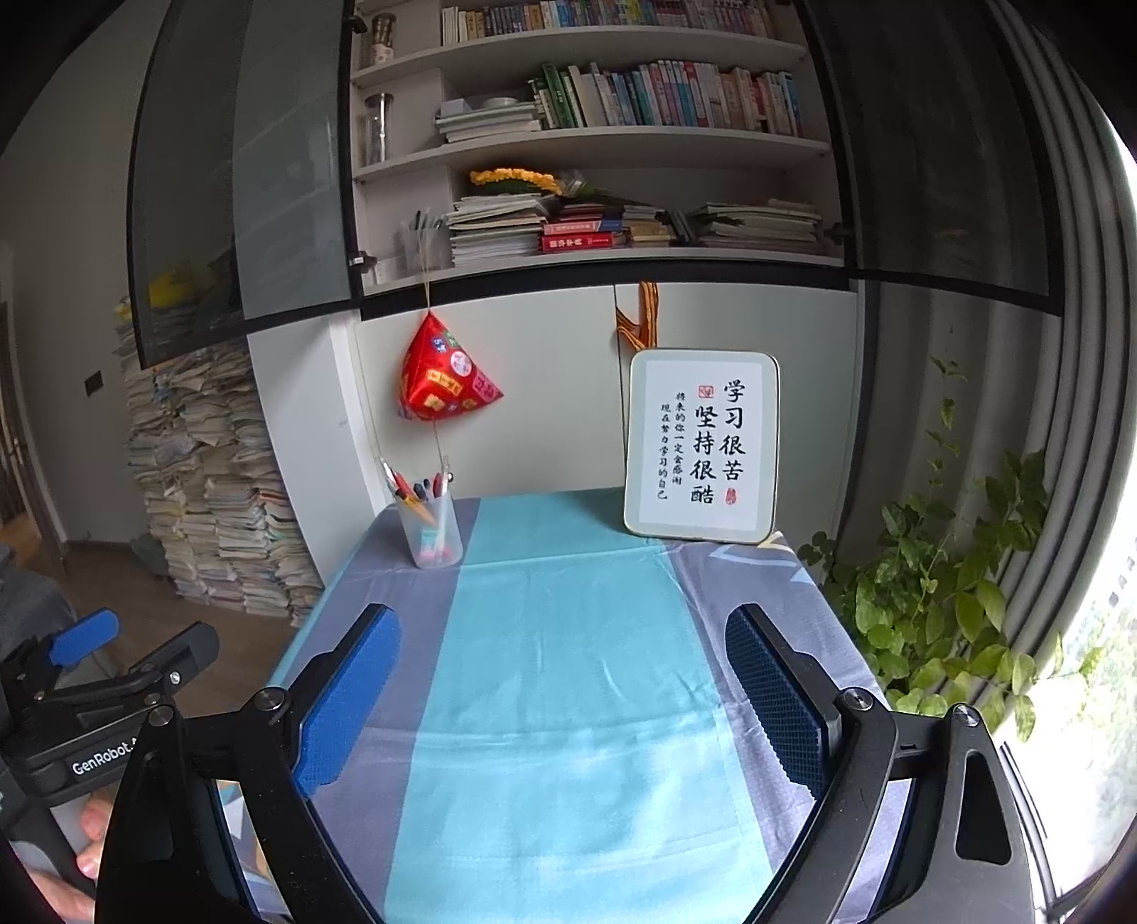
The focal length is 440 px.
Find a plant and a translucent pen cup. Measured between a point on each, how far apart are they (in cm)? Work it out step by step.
Plant: pixel (922, 610), depth ≈ 46.3 cm
Translucent pen cup: pixel (428, 521), depth ≈ 50.3 cm
Offset in the image plane ≈ 69.8 cm
Depth offset = 50.3 - 46.3 = 4.0 cm
Distance = √(offset in the image plane² + depth offset²) = √(69.8² + 4.0²) = 69.9 cm
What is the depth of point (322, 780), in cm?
6.2
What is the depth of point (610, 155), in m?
0.762
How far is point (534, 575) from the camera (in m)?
0.503
